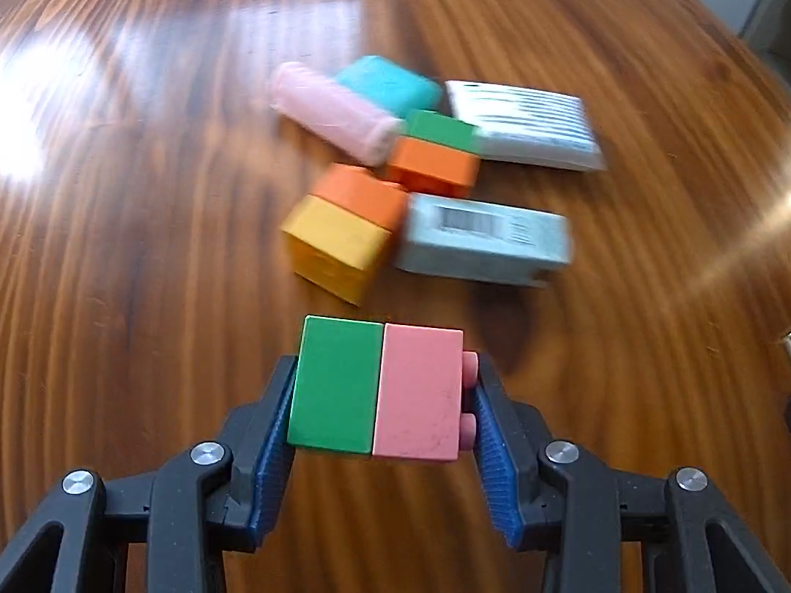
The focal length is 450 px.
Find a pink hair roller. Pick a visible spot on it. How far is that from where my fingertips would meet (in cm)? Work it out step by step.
Where the fingertips would meet: at (377, 375), depth ≈ 13.1 cm
Pink hair roller: at (343, 118), depth ≈ 20.6 cm
Ahead = object depth - fingertip depth = 20.6 - 13.1 = 7.5 cm
Right of the fingertips ≈ -1.6 cm
Down from the fingertips ≈ -10.0 cm
Total distance = √(ahead² + right² + down²) = √(7.5² + (-1.6)² + (-10.0)²) = 12.6 cm
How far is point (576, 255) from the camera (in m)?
0.202
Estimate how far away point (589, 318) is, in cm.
18.6
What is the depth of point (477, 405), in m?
0.099
